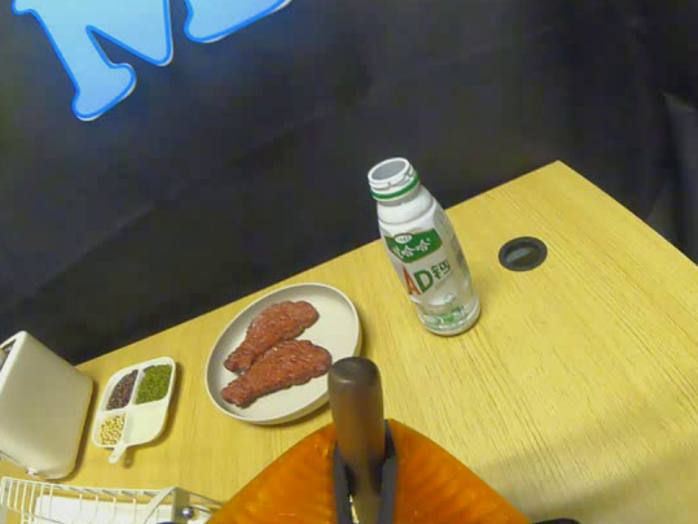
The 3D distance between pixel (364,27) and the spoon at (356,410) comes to 530 millimetres.
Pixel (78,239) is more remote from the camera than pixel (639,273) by 201 millimetres.
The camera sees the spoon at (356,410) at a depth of 104 millimetres.
